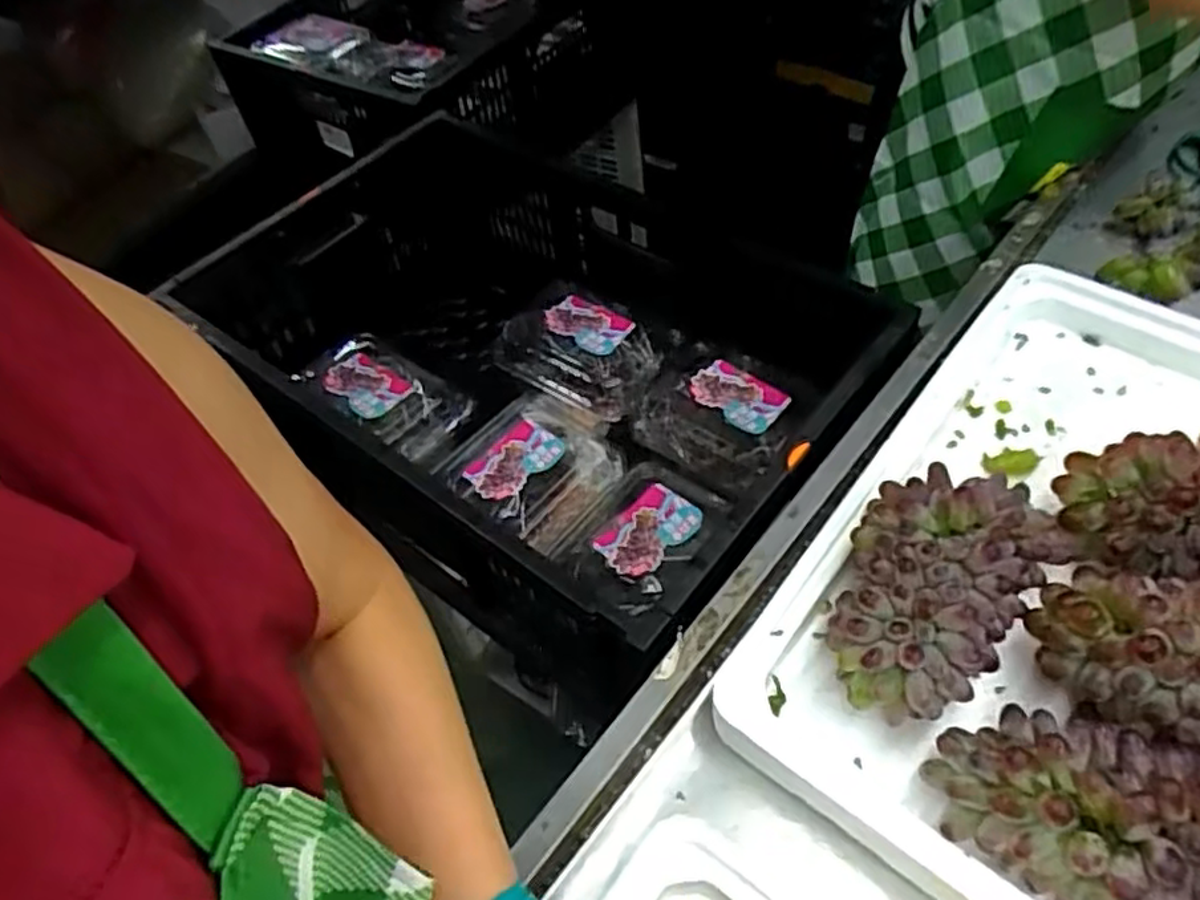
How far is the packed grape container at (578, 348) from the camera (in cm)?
90.3
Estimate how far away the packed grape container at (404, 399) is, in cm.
87.4
